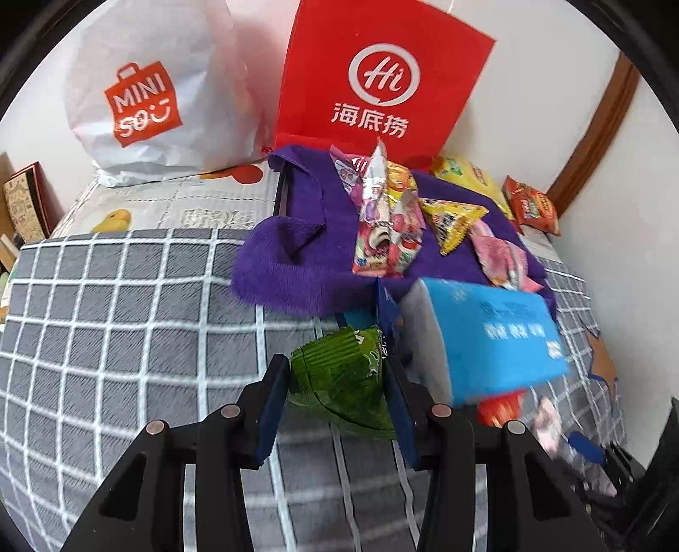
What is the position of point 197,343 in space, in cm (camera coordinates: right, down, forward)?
(-9.4, 3.4, 16.0)

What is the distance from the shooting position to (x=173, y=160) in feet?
0.771

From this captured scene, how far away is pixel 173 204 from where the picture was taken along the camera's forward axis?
230 millimetres

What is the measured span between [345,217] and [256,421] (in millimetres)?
232

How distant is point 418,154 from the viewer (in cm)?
30.6

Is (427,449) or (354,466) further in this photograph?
(354,466)

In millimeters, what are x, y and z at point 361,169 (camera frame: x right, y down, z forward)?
(26, -119, 226)

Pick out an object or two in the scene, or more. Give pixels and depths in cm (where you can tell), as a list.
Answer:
- yellow triangular packet [453, 220]: 25.2 cm
- purple towel [297, 264]
- tall pink-and-silver packet [383, 228]: 20.1 cm
- green snack packet [345, 381]: 10.1 cm
- bulging white plastic bag [148, 93]
- red paper bag [377, 81]: 22.3 cm

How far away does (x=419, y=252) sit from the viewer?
0.861 ft

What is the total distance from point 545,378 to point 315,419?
7.06 inches

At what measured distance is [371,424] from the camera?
113mm

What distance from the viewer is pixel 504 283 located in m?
0.241

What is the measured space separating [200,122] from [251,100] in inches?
2.87

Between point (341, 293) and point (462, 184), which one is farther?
point (462, 184)

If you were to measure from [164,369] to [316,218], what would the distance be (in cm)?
19.1

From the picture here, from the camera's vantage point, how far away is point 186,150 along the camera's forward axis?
0.229 metres

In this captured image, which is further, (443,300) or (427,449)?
(443,300)

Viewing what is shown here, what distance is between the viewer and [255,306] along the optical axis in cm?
18.8
